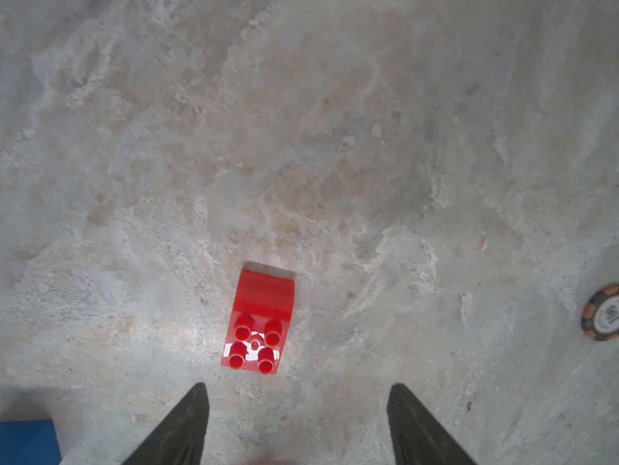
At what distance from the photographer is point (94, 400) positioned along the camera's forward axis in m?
0.155

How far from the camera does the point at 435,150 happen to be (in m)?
0.153

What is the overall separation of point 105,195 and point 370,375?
19.1 centimetres

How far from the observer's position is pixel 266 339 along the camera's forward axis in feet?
0.453

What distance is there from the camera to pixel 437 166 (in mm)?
155

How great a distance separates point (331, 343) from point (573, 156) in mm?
184

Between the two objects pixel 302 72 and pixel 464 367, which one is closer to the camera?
pixel 302 72

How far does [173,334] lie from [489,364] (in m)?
0.220

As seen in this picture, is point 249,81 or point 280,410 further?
point 280,410

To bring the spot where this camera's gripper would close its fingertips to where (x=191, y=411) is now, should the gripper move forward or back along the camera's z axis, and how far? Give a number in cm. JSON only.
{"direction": "back", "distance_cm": 1.7}

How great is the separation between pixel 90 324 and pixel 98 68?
128 mm

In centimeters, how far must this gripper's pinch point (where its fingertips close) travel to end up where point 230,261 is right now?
8.1

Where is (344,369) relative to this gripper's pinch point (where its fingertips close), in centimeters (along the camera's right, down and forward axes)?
(2.6, 3.3, 8.2)

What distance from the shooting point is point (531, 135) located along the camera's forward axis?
0.523ft

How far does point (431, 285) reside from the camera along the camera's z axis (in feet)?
0.562

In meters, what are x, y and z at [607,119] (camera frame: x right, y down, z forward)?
(0.176, -0.062, 0.164)

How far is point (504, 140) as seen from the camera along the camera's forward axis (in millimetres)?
158

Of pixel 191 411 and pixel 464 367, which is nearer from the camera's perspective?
pixel 191 411

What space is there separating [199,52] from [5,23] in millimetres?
83

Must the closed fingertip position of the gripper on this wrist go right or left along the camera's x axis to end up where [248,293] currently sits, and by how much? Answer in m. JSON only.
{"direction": "left", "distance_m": 0.031}

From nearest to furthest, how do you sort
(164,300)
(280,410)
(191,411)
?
(191,411)
(164,300)
(280,410)

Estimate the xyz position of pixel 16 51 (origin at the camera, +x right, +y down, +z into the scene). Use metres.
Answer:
(-0.134, -0.077, 0.117)

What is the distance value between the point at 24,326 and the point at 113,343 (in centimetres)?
4.8

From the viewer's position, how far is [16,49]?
117 mm

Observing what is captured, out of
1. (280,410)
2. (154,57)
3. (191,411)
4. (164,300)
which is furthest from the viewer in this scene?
(280,410)

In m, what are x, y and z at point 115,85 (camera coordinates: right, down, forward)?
(-0.094, -0.066, 0.125)

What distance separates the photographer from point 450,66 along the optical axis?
14.5 cm
